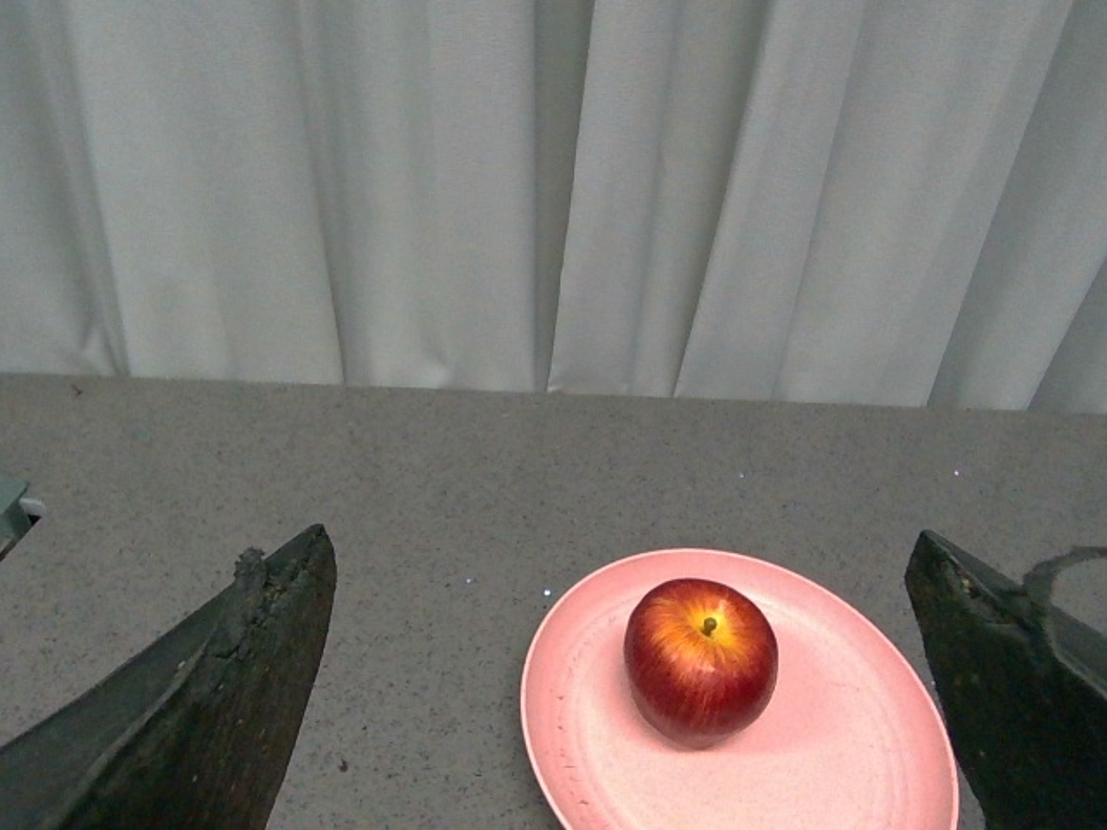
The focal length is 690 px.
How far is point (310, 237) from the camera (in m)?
0.597
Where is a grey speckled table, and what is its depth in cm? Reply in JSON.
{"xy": [435, 476], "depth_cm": 56.5}
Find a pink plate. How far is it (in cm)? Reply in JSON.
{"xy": [580, 735], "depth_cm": 36.9}
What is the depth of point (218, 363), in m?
0.666
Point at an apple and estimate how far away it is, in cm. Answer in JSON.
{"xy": [701, 657], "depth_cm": 33.9}
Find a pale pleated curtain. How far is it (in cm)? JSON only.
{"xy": [435, 173], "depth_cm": 57.0}
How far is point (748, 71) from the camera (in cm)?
54.0
